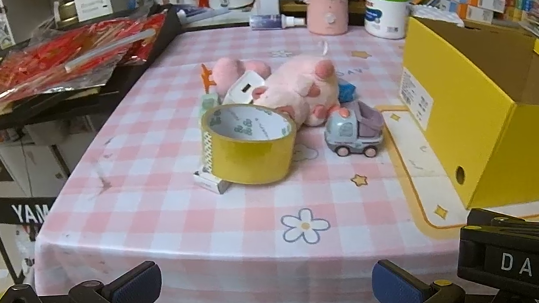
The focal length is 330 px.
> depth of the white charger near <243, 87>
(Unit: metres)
0.360m.
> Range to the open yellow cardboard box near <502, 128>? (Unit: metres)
0.207m.
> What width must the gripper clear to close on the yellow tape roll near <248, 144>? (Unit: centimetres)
8.3cm.
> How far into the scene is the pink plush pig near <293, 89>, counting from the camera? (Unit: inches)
13.4in.
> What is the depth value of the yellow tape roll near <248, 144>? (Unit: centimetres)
27.9cm.
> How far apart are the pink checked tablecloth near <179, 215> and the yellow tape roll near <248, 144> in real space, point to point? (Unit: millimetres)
91mm.
